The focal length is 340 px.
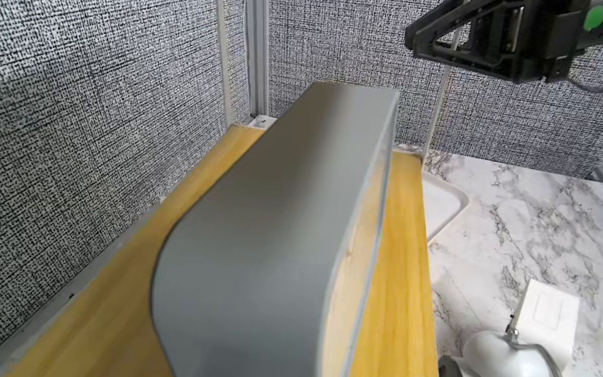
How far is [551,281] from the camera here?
441mm

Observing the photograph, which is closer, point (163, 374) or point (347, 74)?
point (163, 374)

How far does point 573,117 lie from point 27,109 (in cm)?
85.6

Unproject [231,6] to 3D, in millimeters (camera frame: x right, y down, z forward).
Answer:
(-134, -319, 673)

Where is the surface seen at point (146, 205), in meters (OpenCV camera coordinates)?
(-0.246, 0.026, 0.538)

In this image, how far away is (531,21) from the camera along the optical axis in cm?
25.4

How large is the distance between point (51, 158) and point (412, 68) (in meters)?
0.633

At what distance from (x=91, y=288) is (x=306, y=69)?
667 millimetres

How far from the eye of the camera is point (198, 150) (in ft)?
2.142

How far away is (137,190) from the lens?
0.516m

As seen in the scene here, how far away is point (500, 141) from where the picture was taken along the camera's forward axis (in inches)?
28.75

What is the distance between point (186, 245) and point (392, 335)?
134mm

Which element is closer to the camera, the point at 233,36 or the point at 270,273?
the point at 270,273

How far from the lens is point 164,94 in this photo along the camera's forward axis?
0.543m

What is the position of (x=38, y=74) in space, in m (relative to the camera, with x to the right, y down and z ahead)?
(-0.271, -0.108, 0.356)

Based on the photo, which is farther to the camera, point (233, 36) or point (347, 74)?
point (347, 74)

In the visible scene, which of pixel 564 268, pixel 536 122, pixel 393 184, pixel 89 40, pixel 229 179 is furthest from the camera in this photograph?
pixel 536 122

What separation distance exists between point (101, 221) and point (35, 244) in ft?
0.293

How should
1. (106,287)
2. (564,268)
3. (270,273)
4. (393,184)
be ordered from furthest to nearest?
(564,268) > (393,184) > (106,287) > (270,273)

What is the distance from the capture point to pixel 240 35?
0.731m

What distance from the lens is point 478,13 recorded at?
257 mm

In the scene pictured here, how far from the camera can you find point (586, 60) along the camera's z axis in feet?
2.051

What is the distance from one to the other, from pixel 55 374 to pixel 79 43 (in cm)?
36.3
